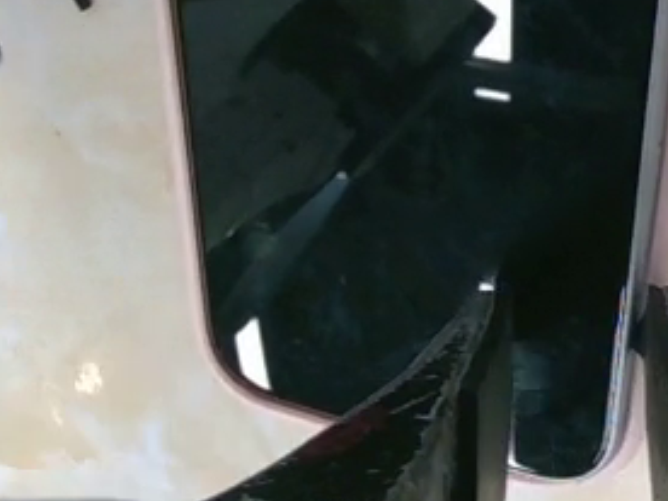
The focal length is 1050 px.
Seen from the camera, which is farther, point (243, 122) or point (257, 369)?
point (257, 369)

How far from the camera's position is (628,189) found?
135 millimetres

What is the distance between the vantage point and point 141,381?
0.213 m

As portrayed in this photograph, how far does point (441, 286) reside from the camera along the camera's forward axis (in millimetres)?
157

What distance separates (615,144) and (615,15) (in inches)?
0.68

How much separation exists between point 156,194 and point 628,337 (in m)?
0.086

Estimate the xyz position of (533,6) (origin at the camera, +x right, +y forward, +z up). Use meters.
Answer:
(0.025, 0.128, 0.031)

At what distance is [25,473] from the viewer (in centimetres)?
24.0

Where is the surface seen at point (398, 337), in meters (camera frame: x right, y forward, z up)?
(0.011, 0.166, -0.013)

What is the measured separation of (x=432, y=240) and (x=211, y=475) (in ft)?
0.278

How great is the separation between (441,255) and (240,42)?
0.041 metres

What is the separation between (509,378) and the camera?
144 mm

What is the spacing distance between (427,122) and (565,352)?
0.039 m

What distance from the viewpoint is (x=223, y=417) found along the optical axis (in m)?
0.207

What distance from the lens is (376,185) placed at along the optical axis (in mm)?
153

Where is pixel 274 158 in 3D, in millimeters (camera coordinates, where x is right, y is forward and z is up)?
(-8, 160, 14)

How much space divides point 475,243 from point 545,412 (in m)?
0.029

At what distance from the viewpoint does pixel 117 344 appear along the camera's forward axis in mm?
211

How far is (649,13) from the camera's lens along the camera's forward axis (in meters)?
0.122

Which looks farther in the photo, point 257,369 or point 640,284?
point 257,369
